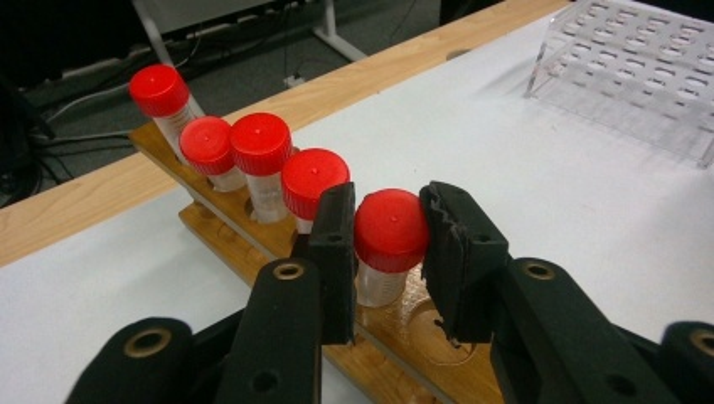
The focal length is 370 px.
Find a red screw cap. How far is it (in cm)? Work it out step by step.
Pixel: (157, 86)
Opposite edges: (144, 69), (173, 113)
Span in the image = sqrt((173 - 144)**2 + (113 - 69)**2) = 53 px
Physical span ~ 2.2 cm
Depth = focal length * physical span / span in the image = 370 * 2.2 / 53 = 15.4 cm
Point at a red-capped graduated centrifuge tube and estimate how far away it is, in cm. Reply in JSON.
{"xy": [204, 142], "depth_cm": 13.7}
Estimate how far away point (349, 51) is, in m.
1.645
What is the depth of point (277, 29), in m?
1.906
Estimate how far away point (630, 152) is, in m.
0.301
